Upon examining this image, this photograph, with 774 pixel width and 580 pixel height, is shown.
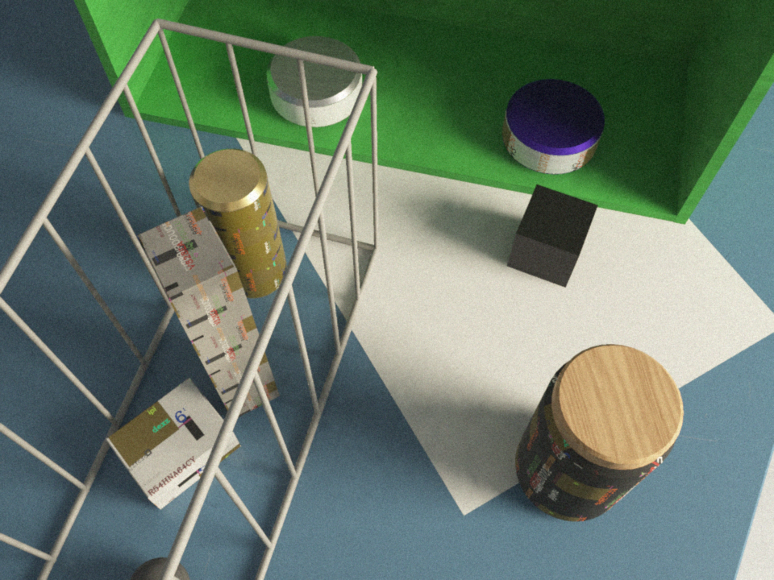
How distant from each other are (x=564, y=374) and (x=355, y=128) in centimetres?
34.8

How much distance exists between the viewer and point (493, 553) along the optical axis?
544 mm

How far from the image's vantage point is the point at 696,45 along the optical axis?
28.50 inches

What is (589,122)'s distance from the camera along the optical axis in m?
0.67

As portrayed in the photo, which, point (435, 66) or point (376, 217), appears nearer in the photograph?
point (376, 217)

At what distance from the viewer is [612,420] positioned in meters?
0.44

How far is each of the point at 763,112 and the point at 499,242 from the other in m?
0.29

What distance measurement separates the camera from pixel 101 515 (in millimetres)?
556

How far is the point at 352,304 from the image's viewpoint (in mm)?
635

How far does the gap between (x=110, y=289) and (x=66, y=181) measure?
22.2cm

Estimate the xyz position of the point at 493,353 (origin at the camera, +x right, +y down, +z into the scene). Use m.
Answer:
(0.084, 0.050, 0.615)

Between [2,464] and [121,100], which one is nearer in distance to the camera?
[2,464]

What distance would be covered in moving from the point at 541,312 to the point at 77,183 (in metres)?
0.42

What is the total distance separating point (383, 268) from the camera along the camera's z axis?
0.65m

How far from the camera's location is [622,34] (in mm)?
732

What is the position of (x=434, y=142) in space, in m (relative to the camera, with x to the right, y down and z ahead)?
(0.043, -0.133, 0.701)

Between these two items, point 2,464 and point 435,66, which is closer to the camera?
point 2,464
